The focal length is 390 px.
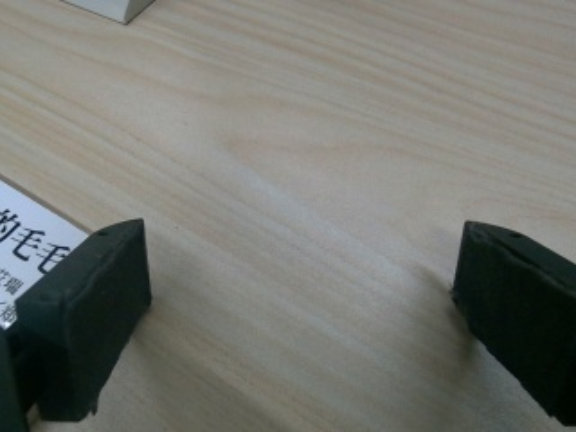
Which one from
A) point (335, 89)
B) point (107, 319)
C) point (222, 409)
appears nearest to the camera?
point (107, 319)

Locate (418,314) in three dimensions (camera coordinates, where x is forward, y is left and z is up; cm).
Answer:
(10.2, -3.3, -2.5)

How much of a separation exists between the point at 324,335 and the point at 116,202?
71mm

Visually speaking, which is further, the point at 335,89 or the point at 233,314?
the point at 335,89

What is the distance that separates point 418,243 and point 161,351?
7.5 centimetres

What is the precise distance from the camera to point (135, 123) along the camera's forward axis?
5.10 inches

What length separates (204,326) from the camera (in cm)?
9.8

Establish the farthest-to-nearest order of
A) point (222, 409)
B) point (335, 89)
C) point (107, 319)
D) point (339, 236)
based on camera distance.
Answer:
point (335, 89) → point (339, 236) → point (222, 409) → point (107, 319)

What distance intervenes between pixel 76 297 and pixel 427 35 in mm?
156

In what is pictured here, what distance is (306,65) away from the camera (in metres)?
0.146

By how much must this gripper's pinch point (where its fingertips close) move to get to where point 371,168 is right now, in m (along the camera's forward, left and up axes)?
(0.012, -0.024, 0.021)

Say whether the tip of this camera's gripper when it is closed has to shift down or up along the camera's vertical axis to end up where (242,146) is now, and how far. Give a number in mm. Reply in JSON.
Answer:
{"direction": "up", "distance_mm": 29}

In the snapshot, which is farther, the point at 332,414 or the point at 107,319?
the point at 332,414

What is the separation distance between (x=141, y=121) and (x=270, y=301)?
76 mm

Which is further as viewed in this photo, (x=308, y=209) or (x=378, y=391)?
(x=308, y=209)

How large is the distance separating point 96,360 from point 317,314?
0.054 m

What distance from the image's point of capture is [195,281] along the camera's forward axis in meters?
0.103

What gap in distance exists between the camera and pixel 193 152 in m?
0.125

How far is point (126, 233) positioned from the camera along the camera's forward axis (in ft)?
0.260

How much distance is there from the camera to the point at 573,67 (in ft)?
0.494

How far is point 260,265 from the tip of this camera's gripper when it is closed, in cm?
1.4

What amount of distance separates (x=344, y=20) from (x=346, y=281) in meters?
0.112

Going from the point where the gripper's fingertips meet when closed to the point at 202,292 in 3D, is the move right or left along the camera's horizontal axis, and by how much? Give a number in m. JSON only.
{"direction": "left", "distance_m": 0.025}

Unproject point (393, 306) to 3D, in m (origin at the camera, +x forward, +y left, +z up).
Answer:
(0.103, -0.027, -0.024)

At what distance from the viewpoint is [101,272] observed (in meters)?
0.067

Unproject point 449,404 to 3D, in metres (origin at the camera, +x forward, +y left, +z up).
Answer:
(0.092, -0.037, -0.043)

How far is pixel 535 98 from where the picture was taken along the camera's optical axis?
0.142 metres
